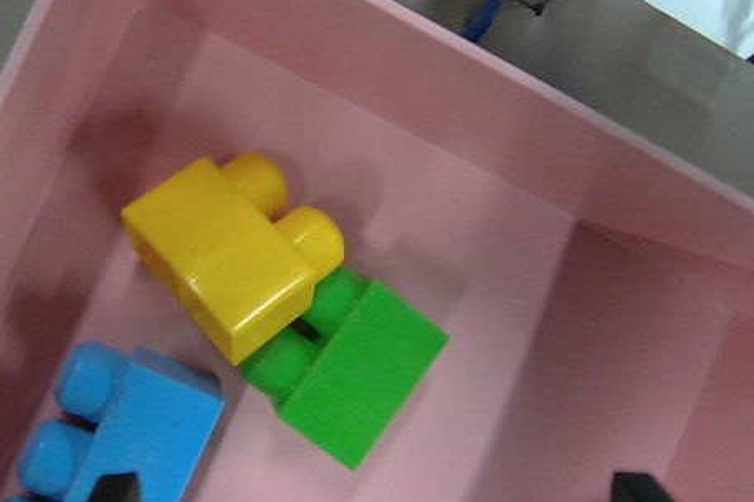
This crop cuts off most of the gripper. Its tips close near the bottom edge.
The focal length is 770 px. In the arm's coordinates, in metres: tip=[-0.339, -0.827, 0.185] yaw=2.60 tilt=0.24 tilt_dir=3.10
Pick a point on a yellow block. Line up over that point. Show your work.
Yellow block: pixel (245, 271)
Going straight down, the gripper lands at: (281, 359)
Offset right in the picture ≈ -0.015 m
Offset up in the picture ≈ 0.037 m
Picture right, in the arm's axes = (cos(yaw), sin(yaw)) = (cos(2.60), sin(2.60)) = (-0.857, 0.516)
Picture up, in the arm's axes = (-sin(yaw), cos(yaw)) = (-0.516, -0.857)
Move = offset right × picture right + offset up × picture up = -0.015 × (-0.857, 0.516) + 0.037 × (-0.516, -0.857) = (-0.006, -0.039) m
Target = tip + move = (-0.339, -0.827) + (-0.006, -0.039) = (-0.345, -0.866) m
Length of the move = √((-0.006)² + (-0.039)²) = 0.039 m
Already lined up (within 0.02 m)? 0.039 ≥ 0.02, so no
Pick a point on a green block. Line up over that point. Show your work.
Green block: pixel (341, 382)
Going straight down, the gripper lands at: (281, 359)
Offset right in the picture ≈ 0.022 m
Offset up in the picture ≈ -0.009 m
Picture right, in the arm's axes = (cos(yaw), sin(yaw)) = (cos(2.60), sin(2.60)) = (-0.857, 0.516)
Picture up, in the arm's axes = (-sin(yaw), cos(yaw)) = (-0.516, -0.857)
Move = offset right × picture right + offset up × picture up = 0.022 × (-0.857, 0.516) + (-0.009) × (-0.516, -0.857) = (-0.014, 0.019) m
Target = tip + move = (-0.339, -0.827) + (-0.014, 0.019) = (-0.353, -0.808) m
Length of the move = √((-0.014)² + 0.019²) = 0.024 m
Already lined up (within 0.02 m)? 0.024 ≥ 0.02, so no
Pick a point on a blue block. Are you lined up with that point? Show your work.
Blue block: pixel (154, 410)
Going straight down, the gripper lands at: (281, 359)
Offset right in the picture ≈ -0.048 m
Offset up in the picture ≈ -0.015 m
Picture right, in the arm's axes = (cos(yaw), sin(yaw)) = (cos(2.60), sin(2.60)) = (-0.857, 0.516)
Picture up, in the arm's axes = (-sin(yaw), cos(yaw)) = (-0.516, -0.857)
Move = offset right × picture right + offset up × picture up = -0.048 × (-0.857, 0.516) + (-0.015) × (-0.516, -0.857) = (0.049, -0.012) m
Target = tip + move = (-0.339, -0.827) + (0.049, -0.012) = (-0.290, -0.839) m
Length of the move = √(0.049² + (-0.012)²) = 0.050 m
Lined up (within 0.02 m)? 0.050 ≥ 0.02, so no
